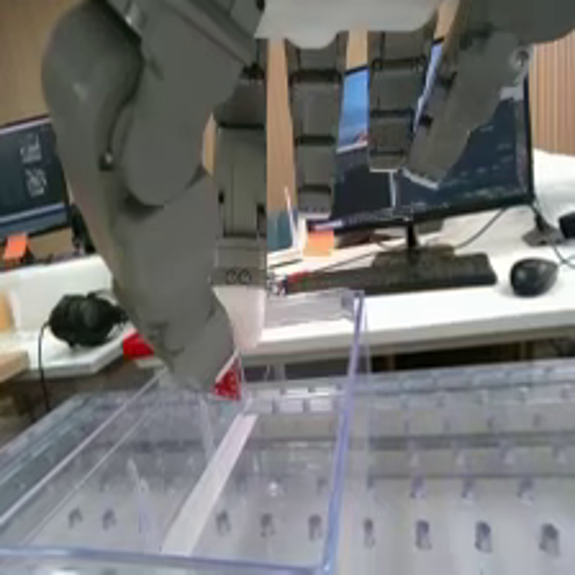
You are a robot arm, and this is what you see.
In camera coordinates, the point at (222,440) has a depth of 9.5 in.
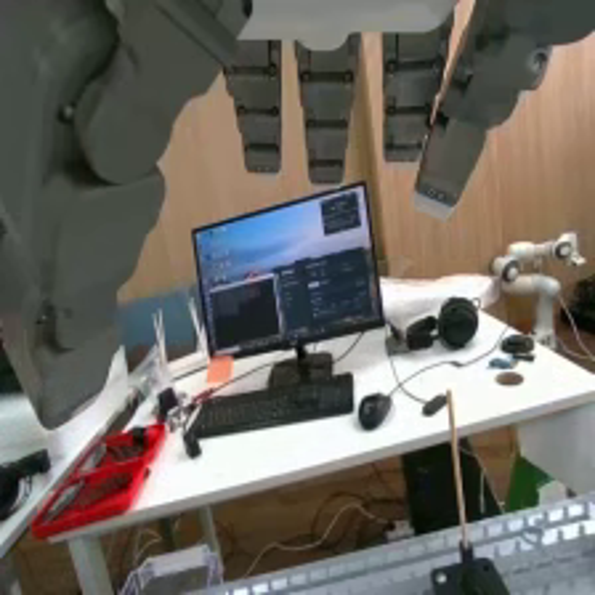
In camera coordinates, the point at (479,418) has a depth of 29.3 in.
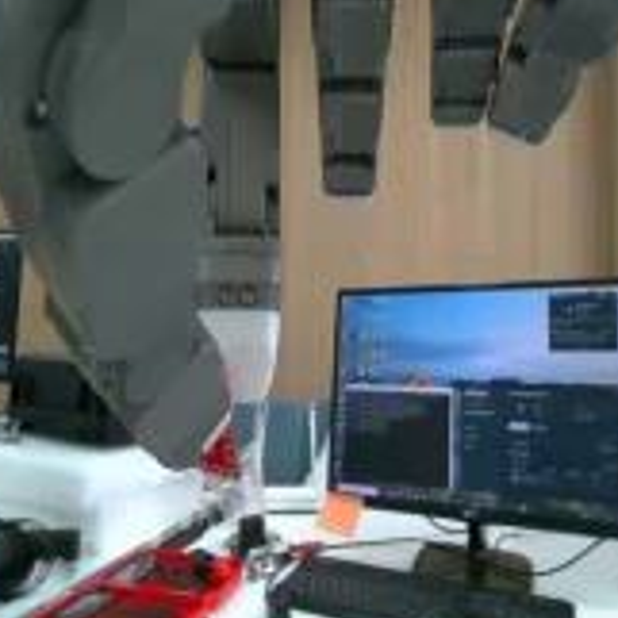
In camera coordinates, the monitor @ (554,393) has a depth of 35.3 in.
